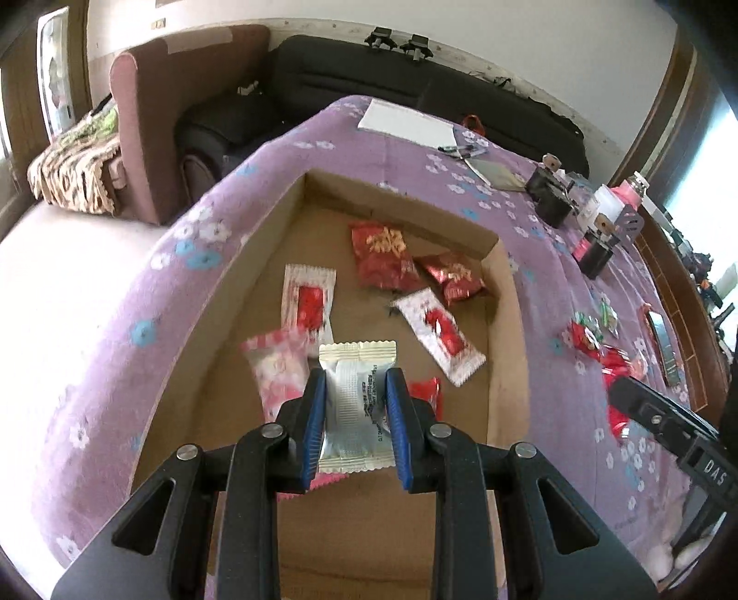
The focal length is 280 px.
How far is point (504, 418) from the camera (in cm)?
16.5
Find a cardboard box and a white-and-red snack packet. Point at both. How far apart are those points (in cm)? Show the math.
Cardboard box: pixel (375, 532), depth ≈ 12.3 cm
White-and-red snack packet: pixel (434, 326), depth ≈ 19.8 cm
Offset in the image plane ≈ 12.3 cm
Depth offset = 19.8 − 12.3 = 7.5 cm
Straight-line distance = √(offset in the image plane² + depth offset²) = √(12.3² + 7.5²) = 14.4 cm
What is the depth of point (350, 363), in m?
0.115
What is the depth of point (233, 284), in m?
0.173
